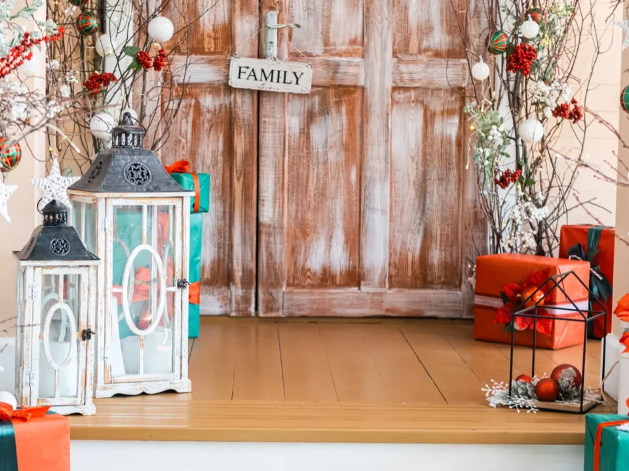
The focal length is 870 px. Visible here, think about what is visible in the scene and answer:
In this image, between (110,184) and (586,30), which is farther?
(586,30)

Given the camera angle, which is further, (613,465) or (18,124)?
(613,465)

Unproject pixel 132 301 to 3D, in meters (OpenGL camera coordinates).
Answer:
(-0.52, -0.19, -2.48)

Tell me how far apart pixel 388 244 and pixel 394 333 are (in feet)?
1.53

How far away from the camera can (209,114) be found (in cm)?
378

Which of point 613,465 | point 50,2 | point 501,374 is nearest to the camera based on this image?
point 613,465

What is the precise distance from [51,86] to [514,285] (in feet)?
5.99

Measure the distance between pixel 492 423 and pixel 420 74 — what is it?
1.90m

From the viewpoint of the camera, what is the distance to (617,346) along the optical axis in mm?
2583

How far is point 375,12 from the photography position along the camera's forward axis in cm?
377

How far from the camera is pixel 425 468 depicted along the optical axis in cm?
224

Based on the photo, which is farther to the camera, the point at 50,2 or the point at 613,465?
the point at 50,2

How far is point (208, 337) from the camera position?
3.43m

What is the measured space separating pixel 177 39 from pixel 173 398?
5.98 feet

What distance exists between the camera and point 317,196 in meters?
3.85

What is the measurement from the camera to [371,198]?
12.6ft

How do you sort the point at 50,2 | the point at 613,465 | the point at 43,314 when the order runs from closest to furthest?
the point at 613,465 → the point at 43,314 → the point at 50,2

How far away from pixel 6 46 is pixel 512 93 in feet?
7.69

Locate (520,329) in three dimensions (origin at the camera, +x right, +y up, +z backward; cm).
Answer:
(68, -31, -287)

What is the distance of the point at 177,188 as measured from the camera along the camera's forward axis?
2.48m

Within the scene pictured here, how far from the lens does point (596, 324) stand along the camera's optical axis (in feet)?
11.7

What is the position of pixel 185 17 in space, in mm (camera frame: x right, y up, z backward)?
(-557, 941, -3720)

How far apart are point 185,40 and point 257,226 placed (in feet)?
2.84
